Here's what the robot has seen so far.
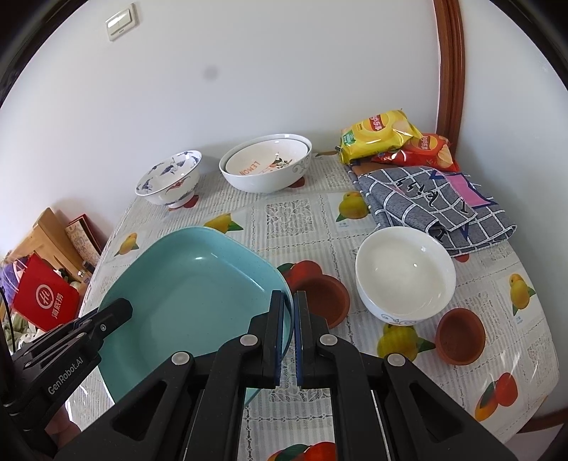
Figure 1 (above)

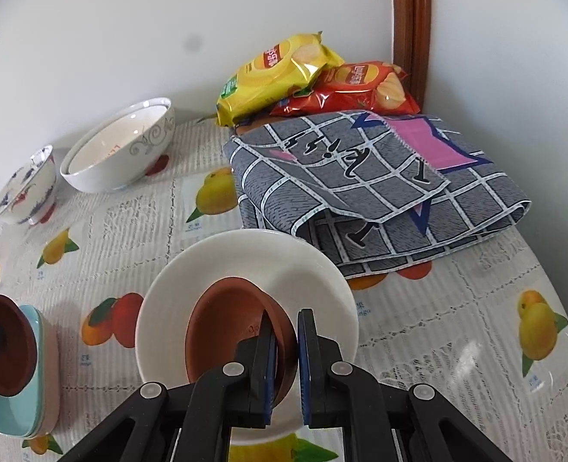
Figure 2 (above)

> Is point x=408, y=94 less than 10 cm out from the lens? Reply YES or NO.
NO.
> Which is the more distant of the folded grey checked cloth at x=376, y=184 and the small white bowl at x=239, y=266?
The folded grey checked cloth, it's more distant.
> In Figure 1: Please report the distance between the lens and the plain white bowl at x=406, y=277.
The plain white bowl at x=406, y=277 sits about 25.2 cm away.
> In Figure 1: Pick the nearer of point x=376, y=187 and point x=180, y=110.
Pretty sure it's point x=376, y=187.
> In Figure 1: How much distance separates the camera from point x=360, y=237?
Point x=360, y=237 sits about 32.6 cm away.
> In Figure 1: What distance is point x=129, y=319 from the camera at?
13.7 cm or so.
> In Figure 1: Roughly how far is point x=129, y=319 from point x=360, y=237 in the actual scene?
I'd say 31.4 cm.
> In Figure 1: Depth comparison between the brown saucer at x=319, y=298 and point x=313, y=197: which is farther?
That's point x=313, y=197.
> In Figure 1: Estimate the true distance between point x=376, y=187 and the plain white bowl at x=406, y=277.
Close to 15.0 cm.
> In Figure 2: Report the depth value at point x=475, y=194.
Close to 19.7 cm.
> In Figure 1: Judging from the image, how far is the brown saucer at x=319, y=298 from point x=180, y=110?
Looks like 53.6 cm.
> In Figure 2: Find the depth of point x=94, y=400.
Somewhere near 15.0 cm.
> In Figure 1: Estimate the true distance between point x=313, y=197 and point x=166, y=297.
Roughly 31.6 cm.
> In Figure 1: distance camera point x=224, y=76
38.9 cm.
